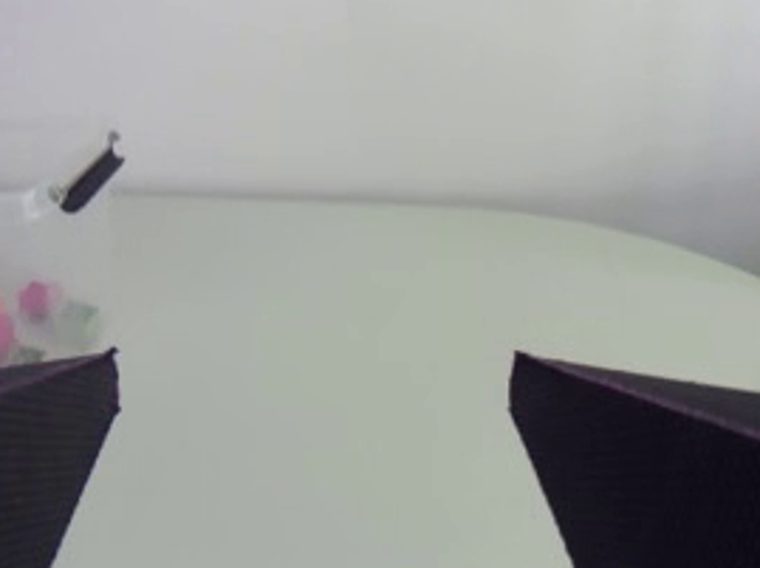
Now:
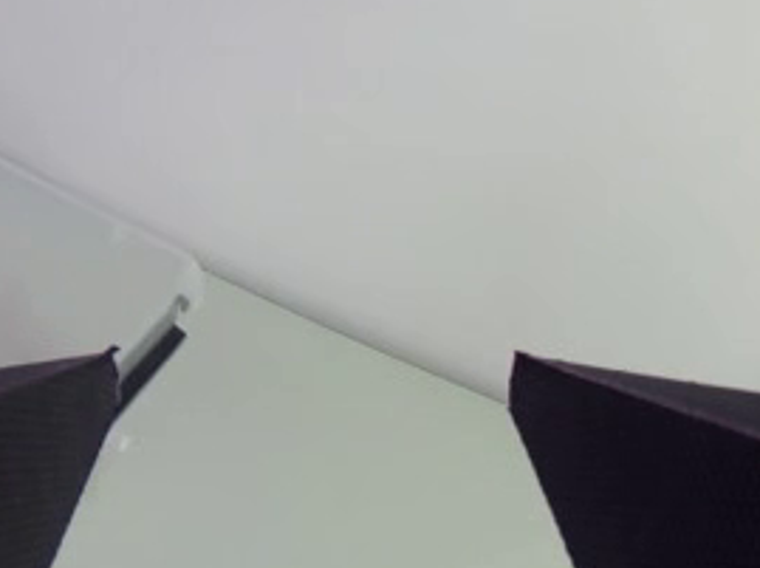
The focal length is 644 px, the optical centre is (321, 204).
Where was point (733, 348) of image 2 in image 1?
[589, 83]
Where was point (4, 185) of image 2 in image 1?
out of view
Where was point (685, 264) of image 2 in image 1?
[508, 26]
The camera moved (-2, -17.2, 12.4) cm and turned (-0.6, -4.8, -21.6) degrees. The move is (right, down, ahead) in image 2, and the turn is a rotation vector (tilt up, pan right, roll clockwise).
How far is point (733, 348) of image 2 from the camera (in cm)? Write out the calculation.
In image 1: (589, 83)
Lens distortion: too large to triangulate
Depth by eye ~ 58.3 cm
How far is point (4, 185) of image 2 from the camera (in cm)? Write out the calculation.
In image 1: out of view, so can't triangulate
Depth by eye ~ 42.9 cm
